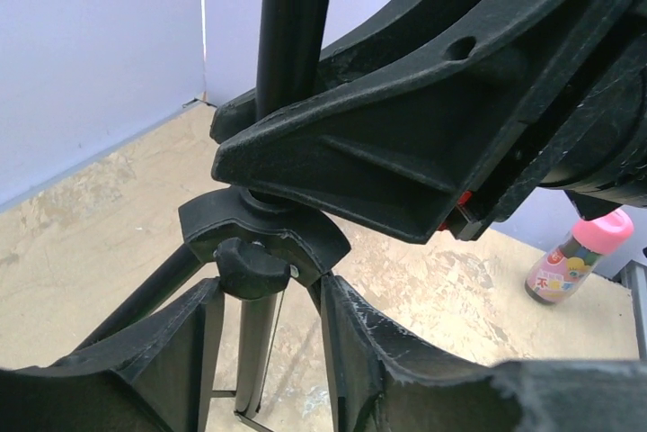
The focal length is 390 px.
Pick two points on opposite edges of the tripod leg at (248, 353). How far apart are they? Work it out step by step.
Real size ≈ 1.8 cm
Edges: (238, 352), (267, 357)
Size in the image = √((267 − 238)² + (357 − 352)²) = 29 px
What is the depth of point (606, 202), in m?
0.188
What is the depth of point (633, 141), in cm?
13.5
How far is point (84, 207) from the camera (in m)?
0.476
